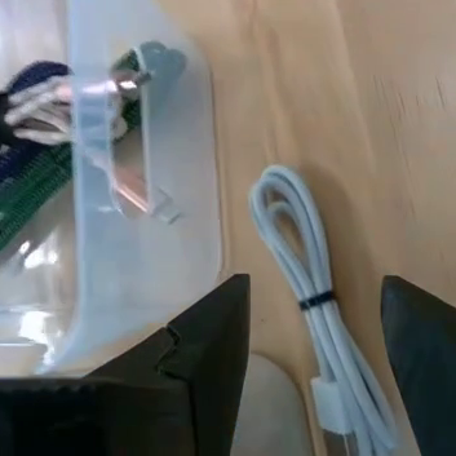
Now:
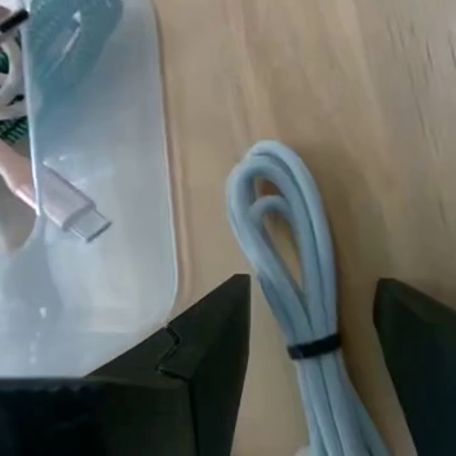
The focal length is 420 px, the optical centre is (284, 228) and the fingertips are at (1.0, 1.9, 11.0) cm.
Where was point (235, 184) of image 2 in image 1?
[255, 193]
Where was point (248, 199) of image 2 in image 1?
[264, 204]
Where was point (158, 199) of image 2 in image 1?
[210, 199]
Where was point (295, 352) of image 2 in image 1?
[304, 304]
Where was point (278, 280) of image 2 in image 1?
[289, 257]
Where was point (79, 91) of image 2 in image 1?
[152, 121]
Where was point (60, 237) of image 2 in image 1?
[148, 221]
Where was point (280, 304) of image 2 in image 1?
[291, 272]
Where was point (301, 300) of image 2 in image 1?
[306, 269]
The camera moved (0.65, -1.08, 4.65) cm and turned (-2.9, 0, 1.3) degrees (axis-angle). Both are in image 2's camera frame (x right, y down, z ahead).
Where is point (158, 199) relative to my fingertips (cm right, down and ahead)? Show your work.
Same point in image 1: (210, 199)
Lens distortion: small
With the camera's turn undone = (210, 199) rotated by (2.9, 0, -1.3) degrees = (209, 179)
Parallax in x = 209 − 158 = 51 px
Pixels from centre = 209 − 284 = -75 px
Depth = (focal length × move right − pixels from centre × move ahead) / parallax = (420 × 0.65 − (-75) × 4.65) / 51 = (273 − (-348.75)) / 51 = 621.75 / 51 = 12.2 cm
Right of the camera = (x − centre x) × depth / focal length = (158 − 284) × 12.2 / 420 = -3.7 cm
Down from the camera = (y − centre y) × depth / focal length = (199 − 228) × 12.2 / 420 = -0.8 cm
From the fingertips = (right, down, depth) − fingertips = (-3.7, -0.8, 12.2) − (1.0, 1.9, 11.0) = (-4.7, -2.7, 1.2) cm
Between the fingers? no
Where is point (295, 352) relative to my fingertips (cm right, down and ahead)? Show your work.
Same point in image 1: (304, 304)
Lens distortion: small
With the camera's turn undone = (304, 304) rotated by (2.9, 0, -1.3) degrees = (305, 282)
Parallax in y = 282 − 352 = -70 px
Pixels from centre = 282 − 228 = 54 px
Depth = (focal length × move down − pixels from centre × move ahead) / parallax = (420 × (-1.08) − 54 × 4.65) / (-70) = (-453.6 − 251.1) / (-70) = -704.7 / (-70) = 10.1 cm
Right of the camera = (x − centre x) × depth / focal length = (295 − 284) × 10.1 / 420 = 0.3 cm
Down from the camera = (y − centre y) × depth / focal length = (352 − 228) × 10.1 / 420 = 3.0 cm
From the fingertips = (right, down, depth) − fingertips = (0.3, 3.0, 10.1) − (1.0, 1.9, 11.0) = (-0.7, 1.1, -0.9) cm
Between the fingers? yes
